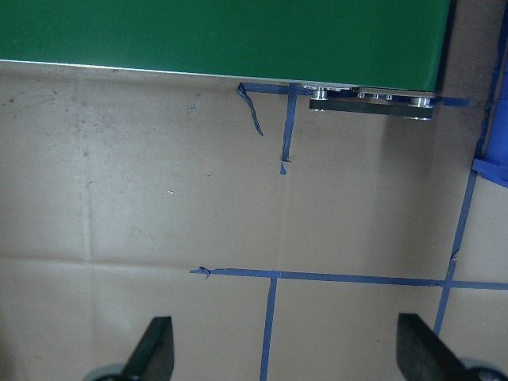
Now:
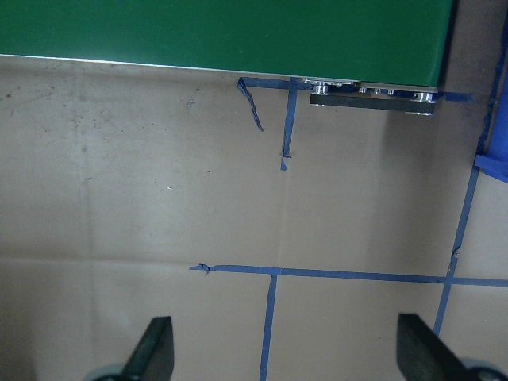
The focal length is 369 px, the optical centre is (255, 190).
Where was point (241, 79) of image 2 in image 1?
[241, 85]
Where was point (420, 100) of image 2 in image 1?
[418, 105]
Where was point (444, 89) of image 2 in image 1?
[442, 94]
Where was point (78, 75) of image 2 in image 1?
[80, 81]
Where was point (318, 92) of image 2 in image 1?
[317, 97]
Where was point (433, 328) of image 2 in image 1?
[433, 329]
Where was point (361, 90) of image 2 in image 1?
[360, 96]
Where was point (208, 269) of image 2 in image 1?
[208, 272]
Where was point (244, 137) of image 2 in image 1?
[244, 142]
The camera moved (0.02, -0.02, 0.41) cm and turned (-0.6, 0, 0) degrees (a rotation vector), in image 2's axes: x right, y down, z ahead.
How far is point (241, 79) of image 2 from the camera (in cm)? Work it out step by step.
Match in image 1: (241, 85)
Lens distortion: small
Without the rotation = (241, 85) rotated by (0.6, 0, 0) degrees = (241, 81)
Parallax in y = 81 - 79 = 2 px, too small to triangulate
Estimated depth ≈ 42.6 cm
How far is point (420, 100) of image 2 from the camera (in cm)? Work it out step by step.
Match in image 1: (418, 105)
Lens distortion: small
Without the rotation = (418, 105) rotated by (0.6, 0, 0) degrees = (418, 101)
Parallax in x = 418 - 420 = -2 px, too small to triangulate
Estimated depth ≈ 36.7 cm
